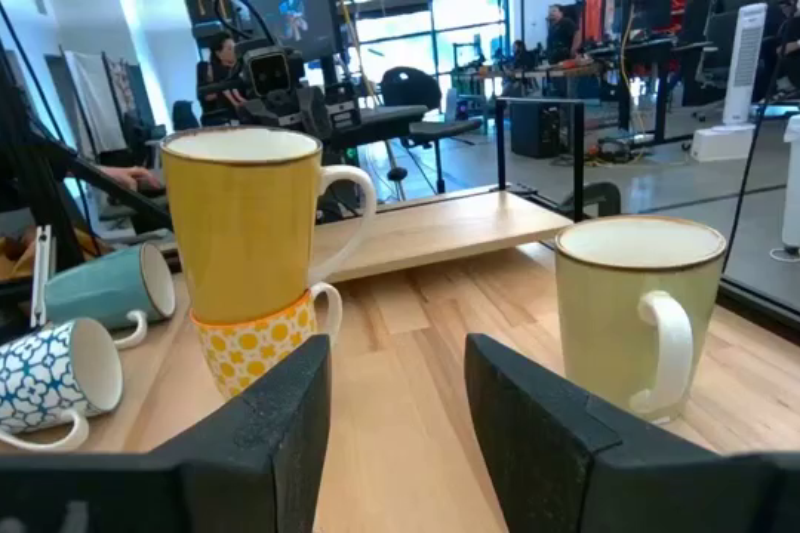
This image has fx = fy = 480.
Q: Find the offset of the cup at (40, 384) from the fingertip point, expressed in the gripper frame. [centimetres]
A: left by 25.5 cm, then down by 15.6 cm, then forward by 21.6 cm
Q: Sideways adjustment for the mug at (636, 261), in centimetres?
A: right by 15.0 cm
Q: Distance between end-effector fingertips and the white handle at (662, 313), in centimetres?
A: 20.7 cm
Q: how far ahead of the gripper tips is the mug at (636, 261) along its axis
[centimetres]
A: 16.4 cm
